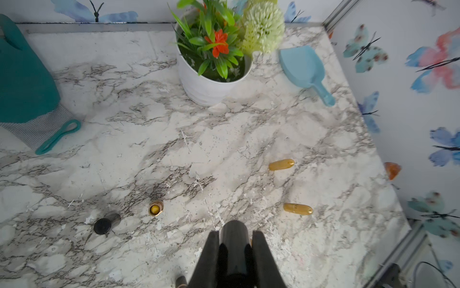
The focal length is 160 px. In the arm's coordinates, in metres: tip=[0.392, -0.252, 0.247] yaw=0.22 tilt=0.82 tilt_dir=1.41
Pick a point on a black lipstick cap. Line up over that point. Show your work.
Black lipstick cap: pixel (233, 240)
Going straight down, the gripper lands at: (232, 238)
Error right in the picture ≈ -0.004 m
Error up in the picture ≈ 0.002 m
Picture right, in the arm's axes = (cos(yaw), sin(yaw)) = (cos(0.22), sin(0.22)) = (0.976, 0.218)
Picture up, in the arm's axes = (-sin(yaw), cos(yaw)) = (-0.218, 0.976)
Move = error right × picture right + error up × picture up = -0.004 × (0.976, 0.218) + 0.002 × (-0.218, 0.976) = (-0.004, 0.001) m
Goal = tip + move = (0.392, -0.252) + (-0.004, 0.001) = (0.388, -0.251) m
Length of the move = √((-0.004)² + 0.001²) = 0.004 m
Lined up already (within 0.02 m)? 0.004 < 0.02, so yes
